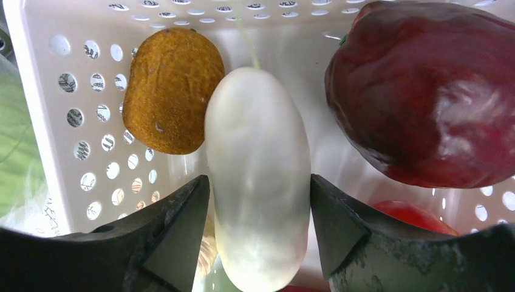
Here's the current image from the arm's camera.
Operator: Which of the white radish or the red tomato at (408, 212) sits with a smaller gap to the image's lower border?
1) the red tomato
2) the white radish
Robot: 1)
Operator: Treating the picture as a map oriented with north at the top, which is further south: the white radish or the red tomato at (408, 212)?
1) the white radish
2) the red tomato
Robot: 2)
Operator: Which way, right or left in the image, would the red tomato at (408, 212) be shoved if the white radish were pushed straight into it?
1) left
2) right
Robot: 2)
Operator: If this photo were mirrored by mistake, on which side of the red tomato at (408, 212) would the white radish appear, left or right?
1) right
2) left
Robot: 1)
